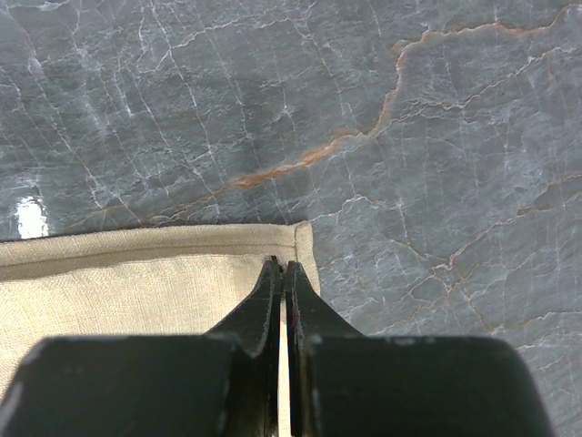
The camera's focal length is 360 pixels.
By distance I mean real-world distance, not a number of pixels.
Query: Determine the distance from point x=526, y=243 to point x=397, y=269.
Result: 9.4 centimeters
Query: How far does the camera sit from point x=316, y=162?
Result: 17.5 centimeters
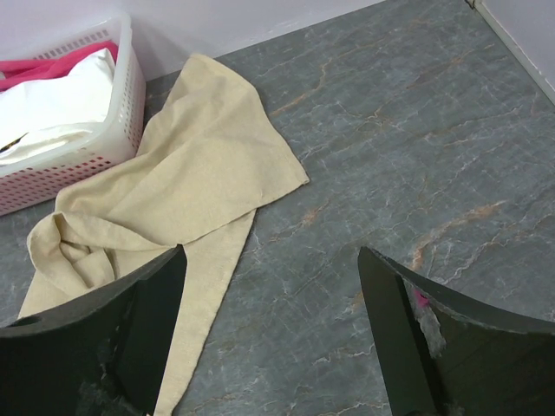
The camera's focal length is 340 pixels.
Query: Determine the distance from point x=55, y=122 to point x=150, y=310.
Result: 45.6 centimeters
Query: How far does the camera sit from point x=68, y=44?
Result: 51.5 centimeters
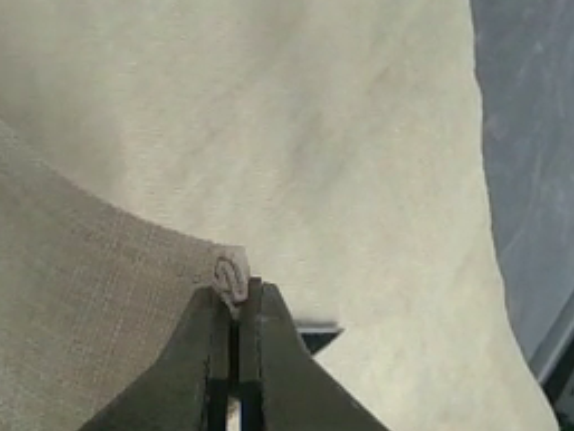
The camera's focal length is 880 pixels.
Query: Determine the distance from point x=199, y=273 to point x=41, y=27.
Result: 5.3 centimeters
Query: How far does the camera sit from point x=25, y=248?
Result: 15.4 centimeters
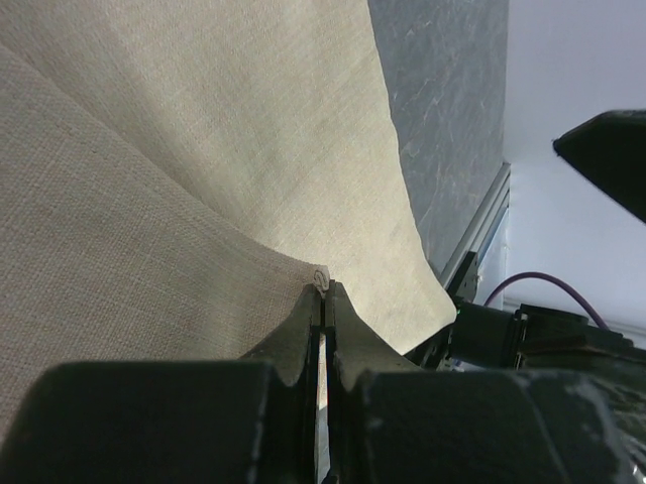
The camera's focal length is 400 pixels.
Query: Determine the distance from point x=342, y=16 to point x=61, y=359.
Result: 18.0 centimeters
Query: How far does the camera sit from point x=77, y=313?
Result: 10.9 centimeters
